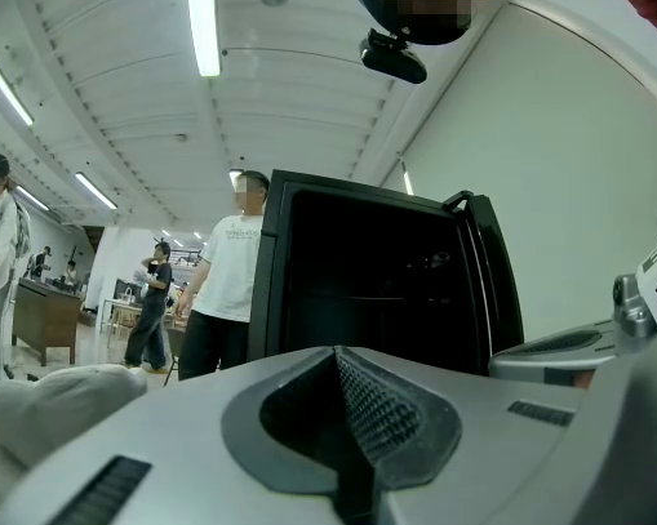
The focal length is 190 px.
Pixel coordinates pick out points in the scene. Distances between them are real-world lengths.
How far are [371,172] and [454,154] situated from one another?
56.55 inches

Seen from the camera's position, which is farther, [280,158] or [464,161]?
[280,158]

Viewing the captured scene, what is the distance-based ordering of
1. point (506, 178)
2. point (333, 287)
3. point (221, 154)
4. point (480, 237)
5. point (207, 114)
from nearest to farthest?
1. point (480, 237)
2. point (333, 287)
3. point (506, 178)
4. point (207, 114)
5. point (221, 154)

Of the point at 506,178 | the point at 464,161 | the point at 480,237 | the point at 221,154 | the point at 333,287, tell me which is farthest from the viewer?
the point at 221,154

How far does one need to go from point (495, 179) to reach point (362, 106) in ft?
5.93

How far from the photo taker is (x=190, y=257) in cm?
429.5

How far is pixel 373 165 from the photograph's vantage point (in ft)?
8.64

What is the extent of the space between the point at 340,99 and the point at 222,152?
6.688 feet

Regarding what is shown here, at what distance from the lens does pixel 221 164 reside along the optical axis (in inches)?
117.63

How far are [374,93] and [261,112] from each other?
1.47m

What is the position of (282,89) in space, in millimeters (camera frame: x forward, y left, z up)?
(1771, 559, 2026)

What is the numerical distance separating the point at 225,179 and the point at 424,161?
352.3cm

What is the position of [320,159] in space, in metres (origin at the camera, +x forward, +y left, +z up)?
(2.950, 0.133, 1.703)

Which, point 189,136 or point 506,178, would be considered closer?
point 506,178

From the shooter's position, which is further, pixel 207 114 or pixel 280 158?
pixel 280 158

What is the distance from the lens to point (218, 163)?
9.712ft

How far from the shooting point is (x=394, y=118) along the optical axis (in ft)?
6.30

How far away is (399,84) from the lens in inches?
64.01

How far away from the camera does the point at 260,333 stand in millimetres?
202

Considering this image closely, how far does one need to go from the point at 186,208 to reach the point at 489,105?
6005 mm

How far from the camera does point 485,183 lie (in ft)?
3.82

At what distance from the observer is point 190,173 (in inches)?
123.81

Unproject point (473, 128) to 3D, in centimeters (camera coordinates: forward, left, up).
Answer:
(120.3, -123.5, 113.5)
